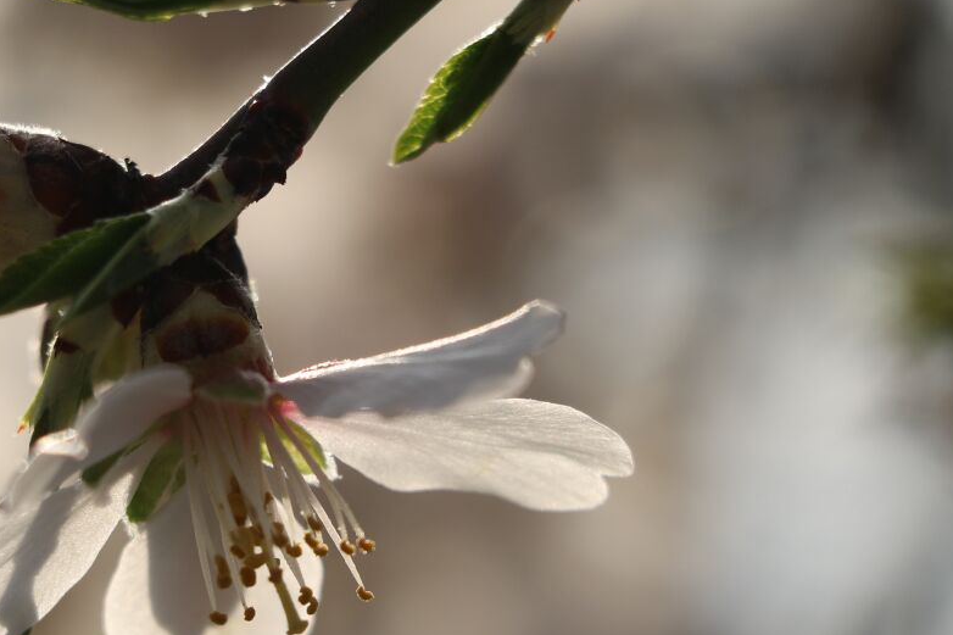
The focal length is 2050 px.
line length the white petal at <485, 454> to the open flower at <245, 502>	1.2 cm
